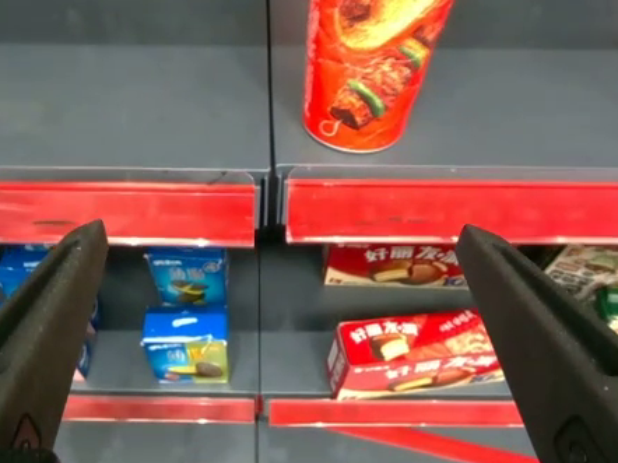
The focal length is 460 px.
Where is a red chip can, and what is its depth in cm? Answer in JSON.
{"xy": [371, 35], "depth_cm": 22.2}
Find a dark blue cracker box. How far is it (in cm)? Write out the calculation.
Pixel: (185, 330)
Endpoints: (143, 344), (225, 344)
Size in the image = 225 - 143 = 82 px
True size ≈ 8.9 cm
Depth = focal length × true size / size in the image = 460 × 8.9 / 82 = 49.9 cm
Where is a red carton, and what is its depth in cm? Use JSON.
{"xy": [396, 354], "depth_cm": 51.0}
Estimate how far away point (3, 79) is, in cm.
32.4
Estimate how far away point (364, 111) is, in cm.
25.6
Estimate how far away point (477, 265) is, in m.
0.11
